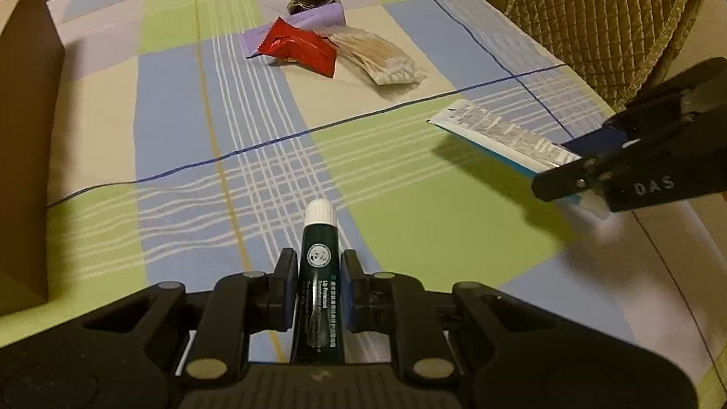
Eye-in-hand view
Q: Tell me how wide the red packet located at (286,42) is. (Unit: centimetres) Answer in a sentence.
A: Side to side, the width of the red packet located at (286,42) is about 3.2 cm.
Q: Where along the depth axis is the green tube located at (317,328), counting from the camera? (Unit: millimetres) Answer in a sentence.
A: The distance from the camera to the green tube located at (317,328) is 115 mm.
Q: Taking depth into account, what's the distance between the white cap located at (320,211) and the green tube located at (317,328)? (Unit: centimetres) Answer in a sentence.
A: The Euclidean distance from the white cap located at (320,211) to the green tube located at (317,328) measures 5.8 cm.
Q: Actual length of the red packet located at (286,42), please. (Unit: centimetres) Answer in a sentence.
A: Lengthwise, the red packet located at (286,42) comes in at around 6.9 cm.
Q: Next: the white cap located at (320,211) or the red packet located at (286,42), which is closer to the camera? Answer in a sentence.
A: Comparing the white cap located at (320,211) with the red packet located at (286,42), the nearer to the camera is the white cap.
